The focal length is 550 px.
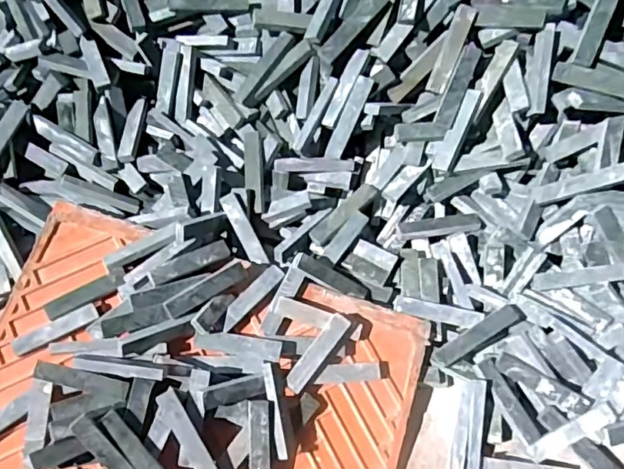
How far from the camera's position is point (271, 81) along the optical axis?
43.7 cm

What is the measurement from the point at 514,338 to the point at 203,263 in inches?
9.09

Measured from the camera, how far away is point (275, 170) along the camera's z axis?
43.5 centimetres

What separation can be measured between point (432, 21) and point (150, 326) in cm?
31.2

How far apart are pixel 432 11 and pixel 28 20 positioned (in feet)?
1.020

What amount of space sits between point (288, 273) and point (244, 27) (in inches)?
7.87

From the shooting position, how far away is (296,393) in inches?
14.57

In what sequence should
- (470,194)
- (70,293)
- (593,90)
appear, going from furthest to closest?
(470,194)
(593,90)
(70,293)

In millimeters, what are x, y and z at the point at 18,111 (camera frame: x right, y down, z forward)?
(-236, -100, 421)

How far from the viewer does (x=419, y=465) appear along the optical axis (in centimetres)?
38.7

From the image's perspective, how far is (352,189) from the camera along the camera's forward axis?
0.448 m

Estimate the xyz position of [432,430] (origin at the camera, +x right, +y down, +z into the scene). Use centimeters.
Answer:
(8.6, 14.2, 40.1)

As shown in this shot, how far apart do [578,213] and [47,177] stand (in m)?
0.411

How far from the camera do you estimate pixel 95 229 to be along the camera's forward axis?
1.320 feet

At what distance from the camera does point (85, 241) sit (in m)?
0.400

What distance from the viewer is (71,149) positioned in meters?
0.426

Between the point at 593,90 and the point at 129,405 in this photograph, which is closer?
the point at 129,405

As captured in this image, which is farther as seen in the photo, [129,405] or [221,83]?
[221,83]

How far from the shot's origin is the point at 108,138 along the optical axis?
42.9 cm

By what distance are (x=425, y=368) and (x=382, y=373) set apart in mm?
34

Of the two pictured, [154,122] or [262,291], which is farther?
[154,122]

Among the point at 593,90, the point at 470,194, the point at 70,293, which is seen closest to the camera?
the point at 70,293

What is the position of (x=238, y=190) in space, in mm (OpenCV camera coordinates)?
(-57, -33, 419)
